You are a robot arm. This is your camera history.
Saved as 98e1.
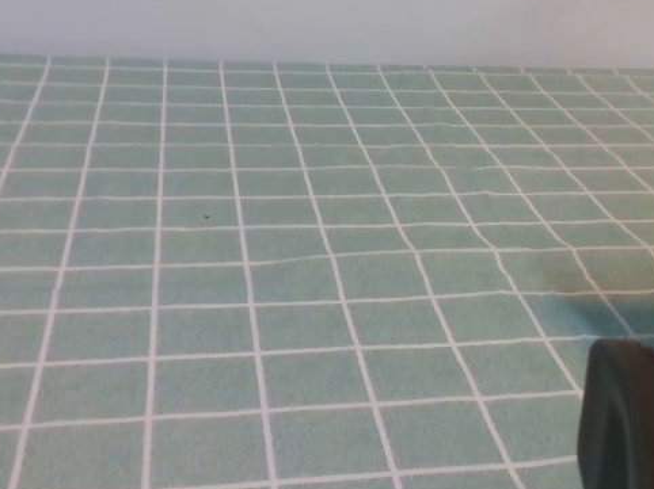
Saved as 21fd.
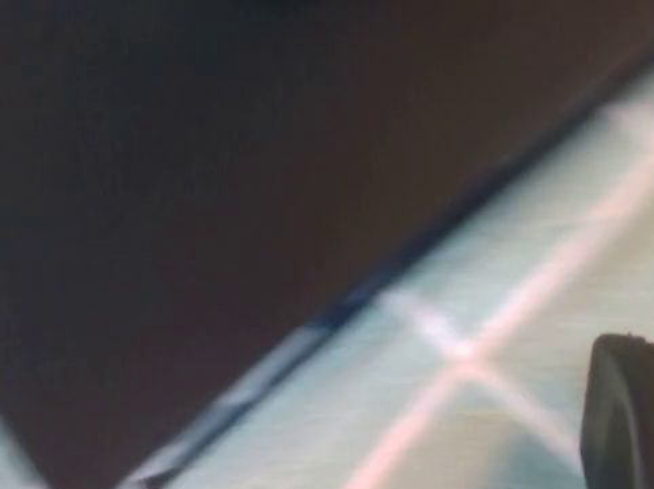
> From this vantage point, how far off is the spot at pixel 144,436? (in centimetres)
11
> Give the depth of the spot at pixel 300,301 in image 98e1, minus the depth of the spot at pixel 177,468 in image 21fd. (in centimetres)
28
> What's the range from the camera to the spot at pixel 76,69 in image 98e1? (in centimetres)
68
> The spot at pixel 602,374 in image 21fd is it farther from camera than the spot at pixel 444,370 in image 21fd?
No.
